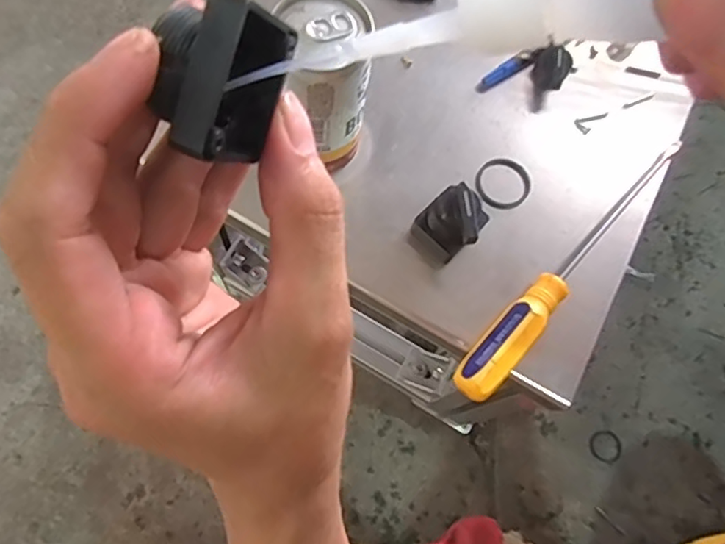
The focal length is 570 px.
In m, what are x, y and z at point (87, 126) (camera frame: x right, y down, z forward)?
(-0.056, -0.029, 0.110)

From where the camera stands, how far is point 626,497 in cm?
68.0

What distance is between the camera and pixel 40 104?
771 millimetres

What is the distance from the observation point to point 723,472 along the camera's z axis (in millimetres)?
701

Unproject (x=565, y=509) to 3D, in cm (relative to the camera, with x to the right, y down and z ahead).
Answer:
(22.2, 25.9, 67.0)

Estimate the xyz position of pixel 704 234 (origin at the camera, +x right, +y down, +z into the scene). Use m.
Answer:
(0.459, -0.052, 0.798)

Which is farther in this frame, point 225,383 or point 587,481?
point 587,481

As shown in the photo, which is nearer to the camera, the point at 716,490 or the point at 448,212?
the point at 448,212

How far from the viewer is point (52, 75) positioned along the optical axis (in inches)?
31.56

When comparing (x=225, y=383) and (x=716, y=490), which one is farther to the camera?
(x=716, y=490)

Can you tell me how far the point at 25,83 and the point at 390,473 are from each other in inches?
29.07

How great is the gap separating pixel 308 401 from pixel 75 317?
65 mm

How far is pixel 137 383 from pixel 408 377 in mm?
431

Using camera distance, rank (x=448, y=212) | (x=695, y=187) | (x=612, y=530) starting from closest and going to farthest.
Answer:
(x=448, y=212)
(x=612, y=530)
(x=695, y=187)

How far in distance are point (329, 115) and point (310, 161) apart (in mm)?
156

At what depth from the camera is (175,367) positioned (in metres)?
0.135

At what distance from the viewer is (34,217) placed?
108mm

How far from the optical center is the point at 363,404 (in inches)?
26.66

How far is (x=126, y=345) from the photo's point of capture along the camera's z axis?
0.125 m

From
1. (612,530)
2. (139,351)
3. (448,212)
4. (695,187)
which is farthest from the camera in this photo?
(695,187)

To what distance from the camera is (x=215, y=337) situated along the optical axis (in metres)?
0.146

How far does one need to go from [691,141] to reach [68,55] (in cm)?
92.9

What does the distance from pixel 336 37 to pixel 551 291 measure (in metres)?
0.184
